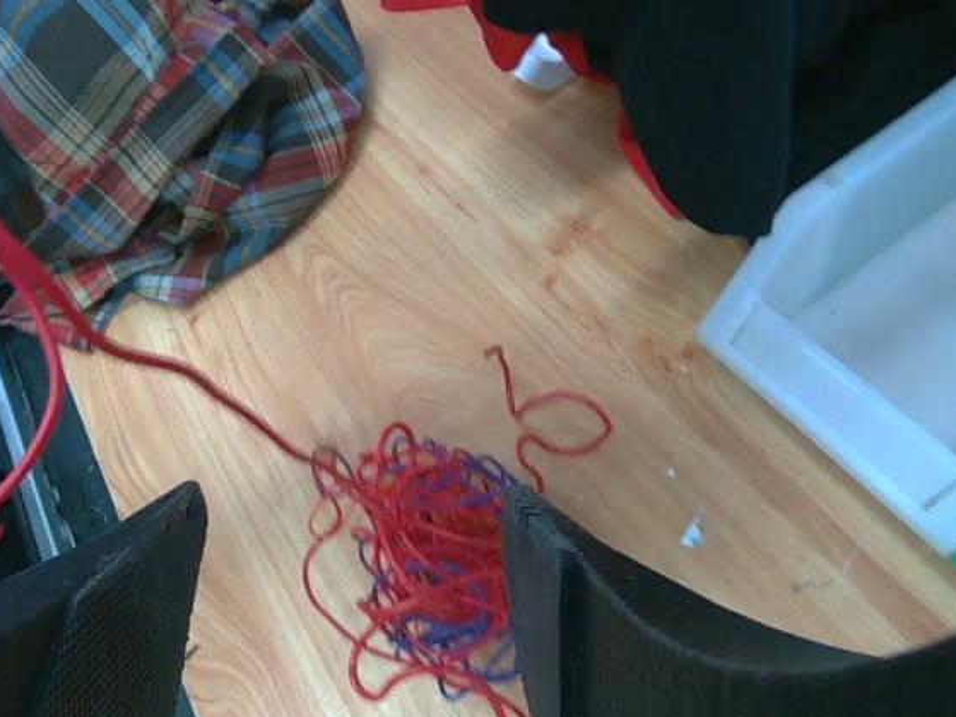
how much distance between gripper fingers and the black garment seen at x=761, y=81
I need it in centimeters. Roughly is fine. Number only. 16
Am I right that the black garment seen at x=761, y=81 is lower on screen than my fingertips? no
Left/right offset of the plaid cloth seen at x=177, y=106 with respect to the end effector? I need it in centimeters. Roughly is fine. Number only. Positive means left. +11
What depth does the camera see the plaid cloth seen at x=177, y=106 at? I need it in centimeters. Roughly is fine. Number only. 40
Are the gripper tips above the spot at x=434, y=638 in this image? yes
